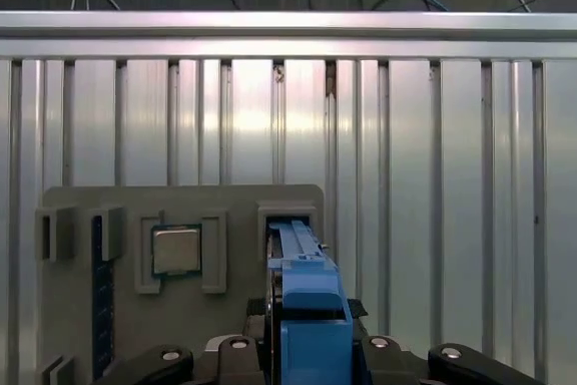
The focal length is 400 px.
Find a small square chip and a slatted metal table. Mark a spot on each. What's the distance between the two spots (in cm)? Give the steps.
Small square chip: at (175, 251), depth: about 28.1 cm
Slatted metal table: at (458, 168), depth: about 30.3 cm
Gap in the image plane: about 21.8 cm
Depth gap = 30.3 - 28.1 = 2.2 cm
Straight-line distance = sqrt(gap in the image plane^2 + depth gap^2) = sqrt(21.8^2 + 2.2^2) = 21.9 cm
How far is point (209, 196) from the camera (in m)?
0.290
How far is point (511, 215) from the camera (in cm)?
30.4
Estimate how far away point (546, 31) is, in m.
0.304
